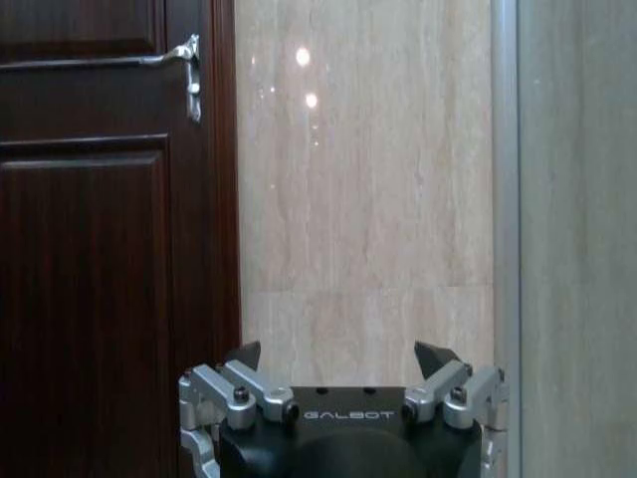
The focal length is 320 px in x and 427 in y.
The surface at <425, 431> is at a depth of 13 centimetres.
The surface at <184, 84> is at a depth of 74 centimetres.
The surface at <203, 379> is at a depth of 14 centimetres.
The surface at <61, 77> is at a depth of 74 centimetres.
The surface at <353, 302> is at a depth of 64 centimetres.
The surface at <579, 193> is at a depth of 62 centimetres.
